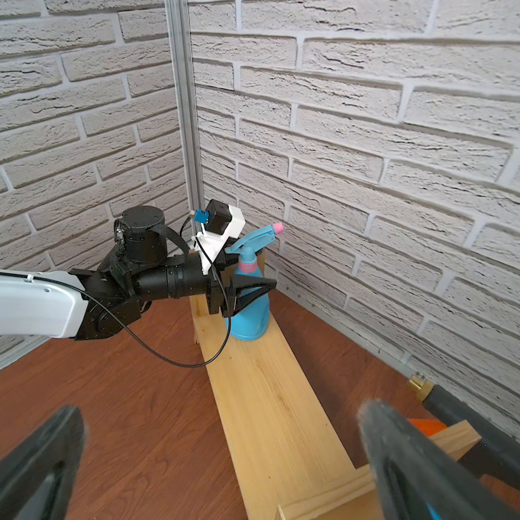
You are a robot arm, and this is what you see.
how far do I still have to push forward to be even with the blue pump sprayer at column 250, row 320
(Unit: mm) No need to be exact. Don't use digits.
three hundred thirty-nine millimetres
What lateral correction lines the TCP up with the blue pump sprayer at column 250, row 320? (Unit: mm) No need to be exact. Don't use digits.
right by thirty-nine millimetres
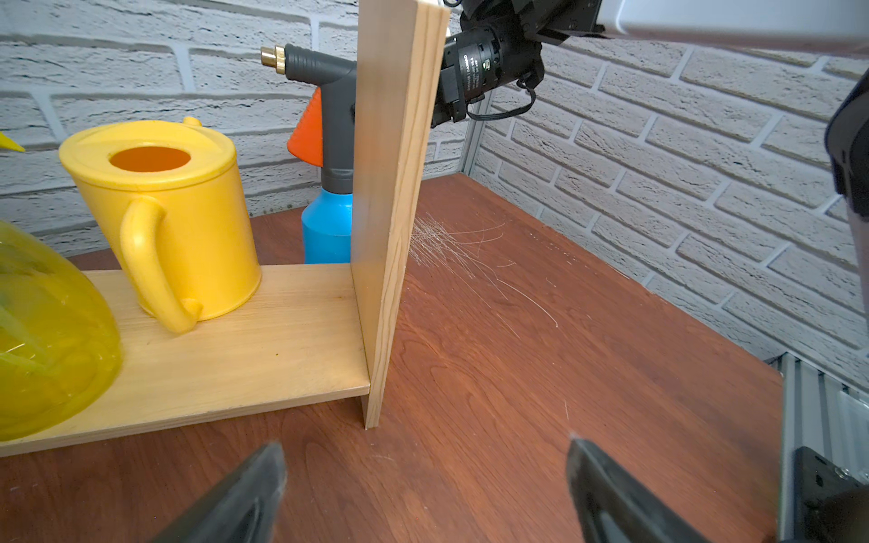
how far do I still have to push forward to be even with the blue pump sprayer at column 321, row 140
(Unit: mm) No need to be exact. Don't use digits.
two hundred fifty-eight millimetres
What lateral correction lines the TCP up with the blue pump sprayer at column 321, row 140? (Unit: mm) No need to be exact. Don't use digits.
left by one hundred two millimetres
